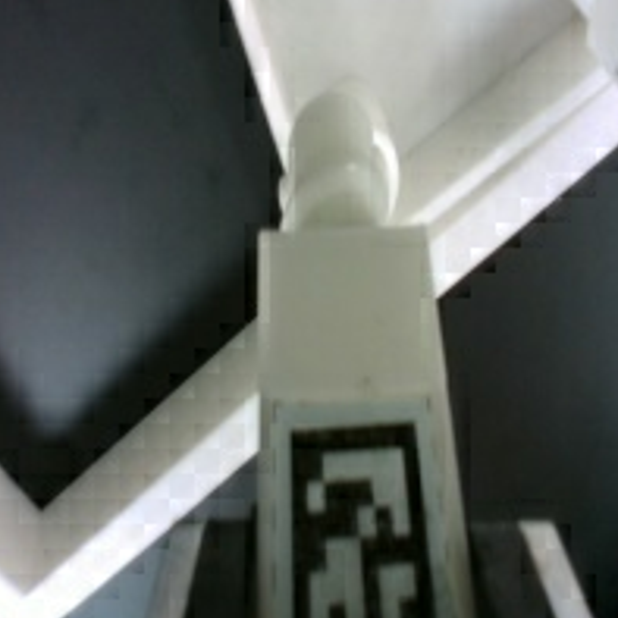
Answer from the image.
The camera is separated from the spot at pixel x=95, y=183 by 21.8 centimetres.
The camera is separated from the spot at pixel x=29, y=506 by 28.0 centimetres.
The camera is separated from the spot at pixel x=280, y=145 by 19.2 centimetres.
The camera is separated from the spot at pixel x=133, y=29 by 19.7 centimetres.
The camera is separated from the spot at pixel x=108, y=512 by 25.5 centimetres.
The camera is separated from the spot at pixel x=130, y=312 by 24.6 centimetres.
